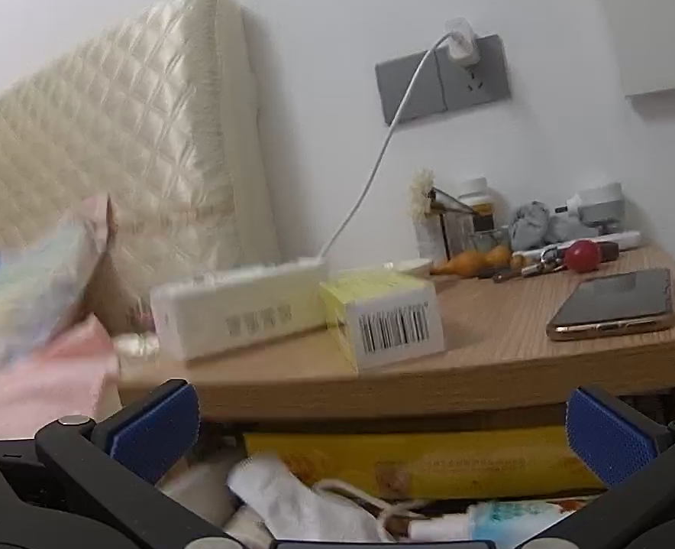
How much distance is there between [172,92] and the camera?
753 millimetres

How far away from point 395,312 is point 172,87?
0.587m

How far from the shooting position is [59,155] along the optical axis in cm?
84.7

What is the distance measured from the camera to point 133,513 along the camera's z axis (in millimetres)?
66

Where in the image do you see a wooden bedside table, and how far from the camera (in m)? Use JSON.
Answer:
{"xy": [524, 348], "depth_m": 0.293}

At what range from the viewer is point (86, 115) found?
0.816m

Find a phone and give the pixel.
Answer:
(613,303)

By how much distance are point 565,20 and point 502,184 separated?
23.1cm

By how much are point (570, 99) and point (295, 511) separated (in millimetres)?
571

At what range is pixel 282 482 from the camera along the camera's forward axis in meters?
0.369

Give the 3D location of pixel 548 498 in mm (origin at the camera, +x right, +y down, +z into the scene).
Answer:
(134, 146, 334)

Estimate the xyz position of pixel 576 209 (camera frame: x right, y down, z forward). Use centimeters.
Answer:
(28.0, -7.5, 63.0)

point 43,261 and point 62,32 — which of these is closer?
point 43,261

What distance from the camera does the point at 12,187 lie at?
913 mm

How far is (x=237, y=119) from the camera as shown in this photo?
30.53 inches

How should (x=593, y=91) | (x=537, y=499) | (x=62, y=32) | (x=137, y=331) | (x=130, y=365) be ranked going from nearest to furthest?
(x=537, y=499) < (x=130, y=365) < (x=593, y=91) < (x=137, y=331) < (x=62, y=32)

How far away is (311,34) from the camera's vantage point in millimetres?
779

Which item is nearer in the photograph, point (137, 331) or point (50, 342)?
point (50, 342)

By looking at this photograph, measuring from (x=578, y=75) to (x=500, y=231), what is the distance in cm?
22.7
